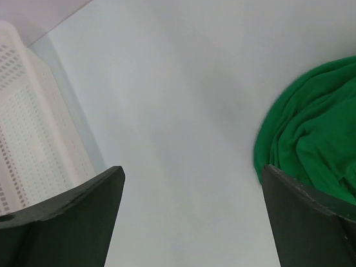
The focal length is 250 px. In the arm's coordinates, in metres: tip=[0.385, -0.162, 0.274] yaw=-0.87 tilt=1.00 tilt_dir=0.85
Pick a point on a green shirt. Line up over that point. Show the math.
Green shirt: pixel (334, 134)
Spot straight below the gripper: (232, 165)
Error right in the image ≈ 0.137 m
Error up in the image ≈ 0.040 m
Image right, in the arm's axes = (cos(yaw), sin(yaw)) = (cos(-0.87), sin(-0.87)) = (0.645, -0.764)
Image up, in the arm's axes = (-sin(yaw), cos(yaw)) = (0.764, 0.645)
Move = error right × image right + error up × image up = 0.137 × (0.645, -0.764) + 0.040 × (0.764, 0.645) = (0.119, -0.079) m
Goal = tip + move = (0.385, -0.162) + (0.119, -0.079) = (0.504, -0.241) m
Distance to move = √(0.119² + (-0.079)²) = 0.143 m
Lined up before the move (within 0.02 m)? 0.143 ≥ 0.02, so no
